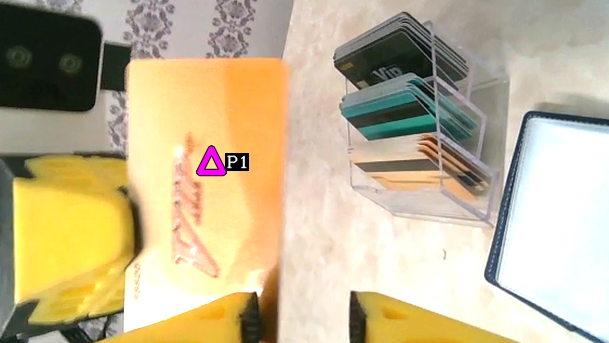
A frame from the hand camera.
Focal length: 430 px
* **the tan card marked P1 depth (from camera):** 9.9 cm
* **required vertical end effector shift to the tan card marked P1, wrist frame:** up: 2.8 cm
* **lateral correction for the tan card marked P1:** left: 2.2 cm
